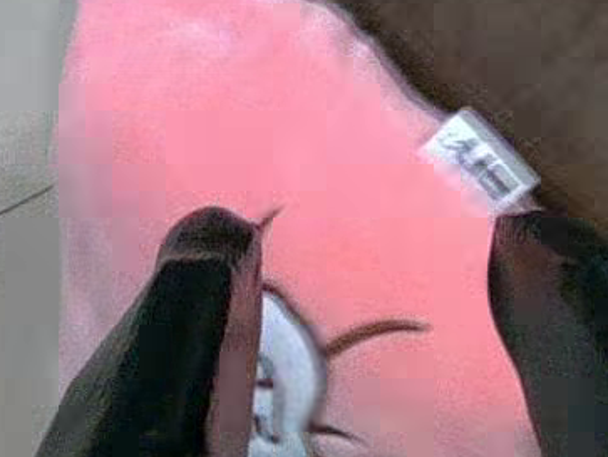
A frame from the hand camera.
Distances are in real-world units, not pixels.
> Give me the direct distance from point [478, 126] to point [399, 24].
About 5.1 cm
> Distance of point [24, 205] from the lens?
About 59.8 cm
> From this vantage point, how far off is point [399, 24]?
About 23.0 cm
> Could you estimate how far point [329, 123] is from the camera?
About 20.7 cm
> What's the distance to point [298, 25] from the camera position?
About 22.3 cm
